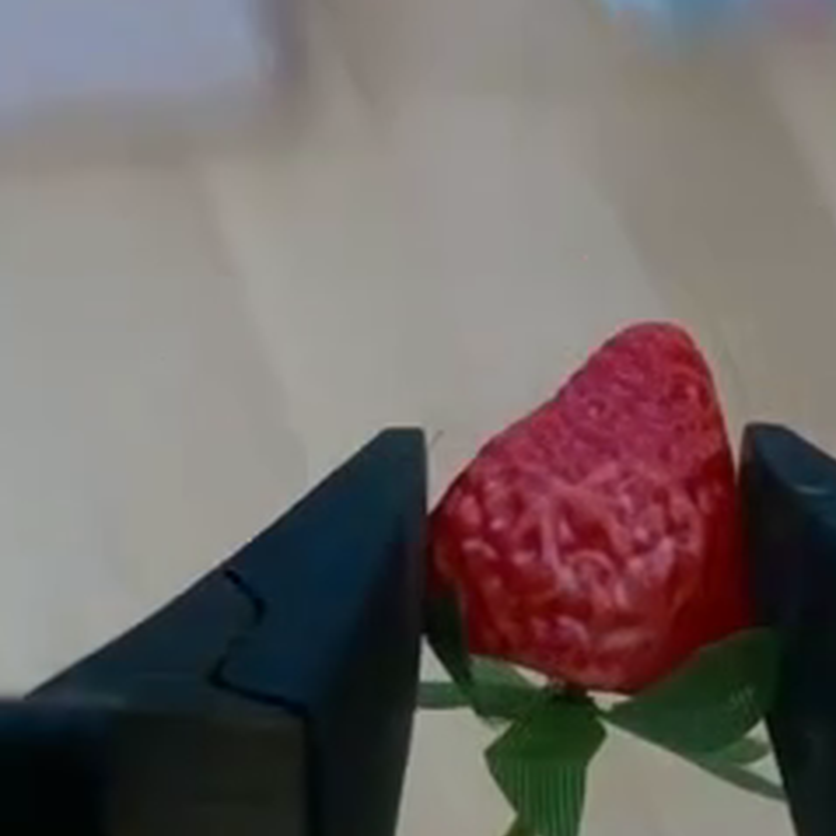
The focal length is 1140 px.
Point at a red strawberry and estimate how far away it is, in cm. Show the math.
Pixel: (589, 557)
Opposite edges: (460, 599), (730, 458)
Span in the image = sqrt((730 - 460)^2 + (599 - 458)^2) = 305 px
Actual span: about 2.8 cm
Depth = focal length * actual span / span in the image = 1140 * 2.8 / 305 = 10.5 cm
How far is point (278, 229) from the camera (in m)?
0.291
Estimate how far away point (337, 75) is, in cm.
29.8
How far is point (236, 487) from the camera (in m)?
0.277
